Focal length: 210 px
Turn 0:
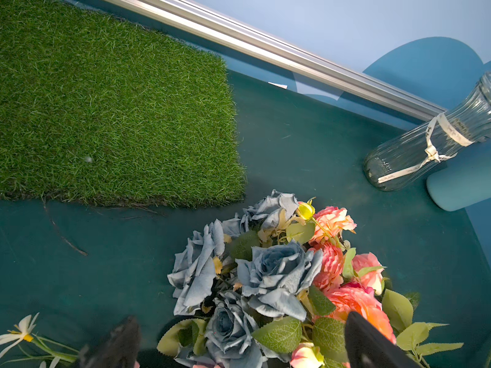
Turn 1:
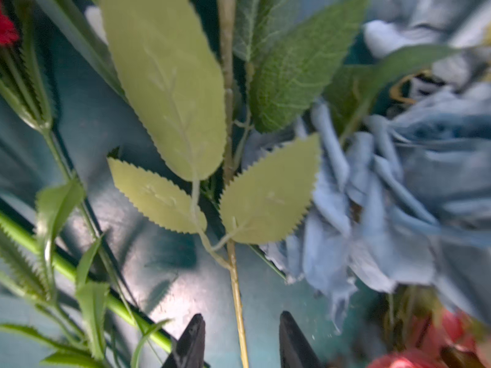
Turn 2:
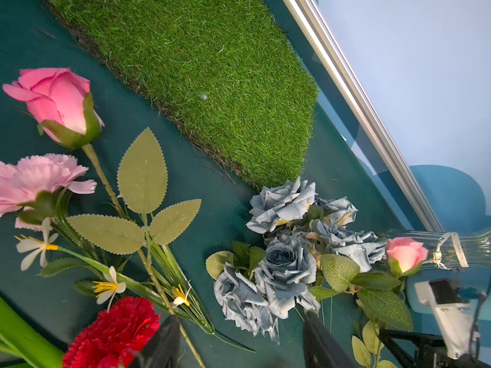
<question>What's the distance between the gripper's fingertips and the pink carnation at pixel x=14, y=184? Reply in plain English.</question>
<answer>The gap from the gripper tips to the pink carnation at pixel x=14, y=184 is around 6 inches.</answer>
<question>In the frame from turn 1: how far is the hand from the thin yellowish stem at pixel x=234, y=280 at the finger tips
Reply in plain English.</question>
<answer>The gap between the jaw tips and the thin yellowish stem at pixel x=234, y=280 is about 1 inch.</answer>
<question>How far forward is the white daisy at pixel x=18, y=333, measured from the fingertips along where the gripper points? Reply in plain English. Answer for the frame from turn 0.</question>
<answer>The forward distance from the fingertips along the tool axis to the white daisy at pixel x=18, y=333 is 2 inches.</answer>
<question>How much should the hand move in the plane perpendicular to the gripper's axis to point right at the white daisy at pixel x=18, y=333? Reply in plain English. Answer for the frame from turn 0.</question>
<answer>Aligning the claw with the white daisy at pixel x=18, y=333 in the gripper's frame takes 8 inches to the left and 4 inches down.</answer>
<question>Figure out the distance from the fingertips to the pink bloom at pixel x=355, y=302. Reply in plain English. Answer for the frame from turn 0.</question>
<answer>The Euclidean distance from the gripper fingertips to the pink bloom at pixel x=355, y=302 is 7 inches.</answer>
